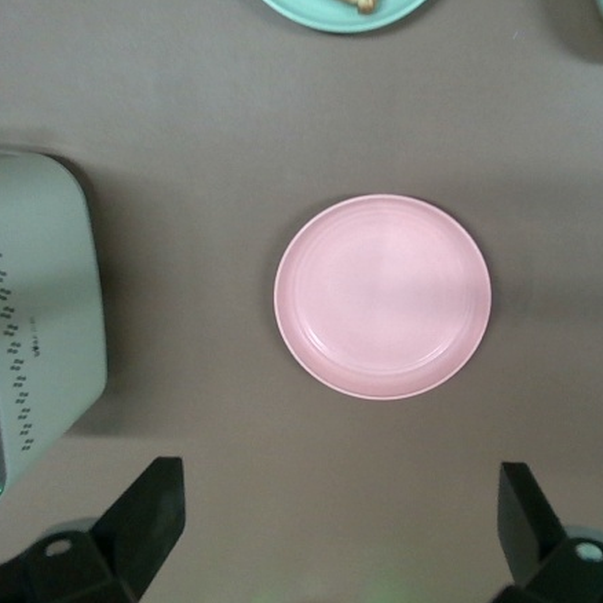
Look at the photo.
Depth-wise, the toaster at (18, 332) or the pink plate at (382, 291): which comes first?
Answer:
The toaster.
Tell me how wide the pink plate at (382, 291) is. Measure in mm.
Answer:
202 mm.
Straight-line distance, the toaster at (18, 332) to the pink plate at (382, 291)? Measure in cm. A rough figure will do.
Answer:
29 cm.
